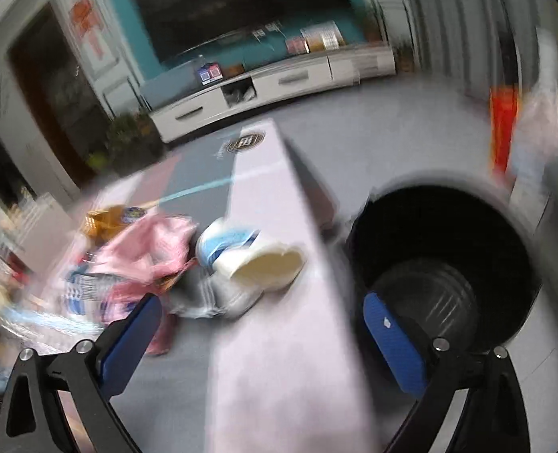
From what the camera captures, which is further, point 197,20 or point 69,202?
point 69,202

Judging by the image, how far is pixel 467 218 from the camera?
0.835 feet

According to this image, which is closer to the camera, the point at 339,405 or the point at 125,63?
the point at 339,405

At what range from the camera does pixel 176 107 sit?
1624 mm

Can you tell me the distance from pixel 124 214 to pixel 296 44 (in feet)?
6.736

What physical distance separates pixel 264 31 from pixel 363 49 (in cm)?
80.8

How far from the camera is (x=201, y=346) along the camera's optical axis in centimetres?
21.0

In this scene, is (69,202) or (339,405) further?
(69,202)

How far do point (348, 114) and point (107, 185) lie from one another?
7.423 feet

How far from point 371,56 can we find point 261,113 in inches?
41.42

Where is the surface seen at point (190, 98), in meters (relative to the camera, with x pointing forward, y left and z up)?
(1.596, 0.653, 0.968)

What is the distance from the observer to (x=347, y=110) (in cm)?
146.9

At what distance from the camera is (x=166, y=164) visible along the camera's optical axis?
0.554 m

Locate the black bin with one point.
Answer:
[444,268]

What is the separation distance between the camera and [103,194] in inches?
22.98

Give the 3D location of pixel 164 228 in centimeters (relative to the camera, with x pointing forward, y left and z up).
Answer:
(24.4, 12.2, -0.2)

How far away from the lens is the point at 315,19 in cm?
150.9

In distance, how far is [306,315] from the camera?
0.208m
